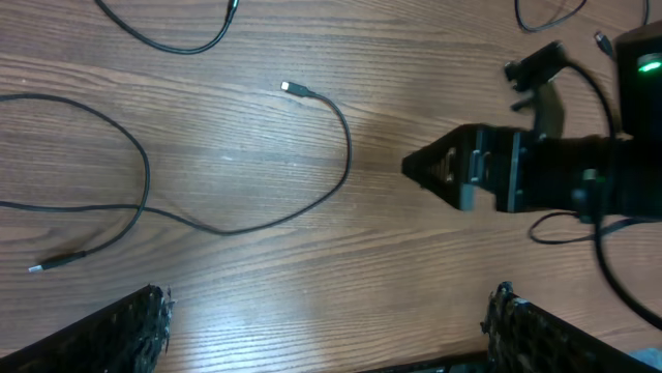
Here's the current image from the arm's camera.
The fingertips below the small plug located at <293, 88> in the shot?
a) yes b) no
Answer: a) yes
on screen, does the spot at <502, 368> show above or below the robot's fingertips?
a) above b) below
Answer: b) below
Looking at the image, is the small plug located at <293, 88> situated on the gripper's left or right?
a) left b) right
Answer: a) left
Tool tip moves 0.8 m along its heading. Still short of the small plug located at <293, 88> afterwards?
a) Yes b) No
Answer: b) No
